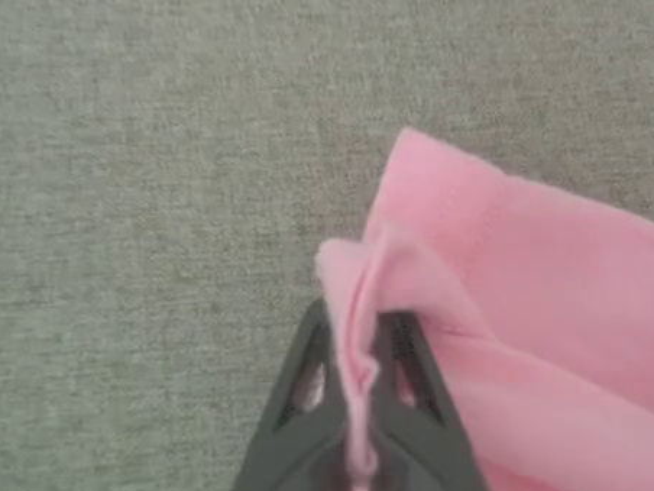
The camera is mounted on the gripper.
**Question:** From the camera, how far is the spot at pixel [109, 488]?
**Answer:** Looks like 0.113 m.

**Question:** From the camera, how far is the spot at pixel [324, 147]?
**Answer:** Looks like 0.135 m.

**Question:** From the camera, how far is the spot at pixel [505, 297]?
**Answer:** Looks like 0.129 m.

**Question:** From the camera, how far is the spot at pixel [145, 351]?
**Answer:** Looks like 0.120 m.

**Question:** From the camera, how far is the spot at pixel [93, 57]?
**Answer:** Looks like 0.138 m.

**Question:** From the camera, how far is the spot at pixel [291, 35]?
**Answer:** Looks like 0.143 m.

